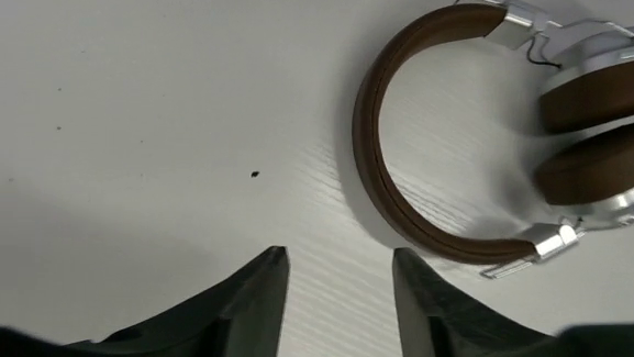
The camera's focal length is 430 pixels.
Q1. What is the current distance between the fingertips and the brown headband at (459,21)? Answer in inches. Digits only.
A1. 6.3

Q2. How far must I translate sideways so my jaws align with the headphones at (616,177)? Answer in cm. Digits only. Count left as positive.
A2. -14.2

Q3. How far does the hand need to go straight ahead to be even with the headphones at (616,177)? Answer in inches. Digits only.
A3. 2.7

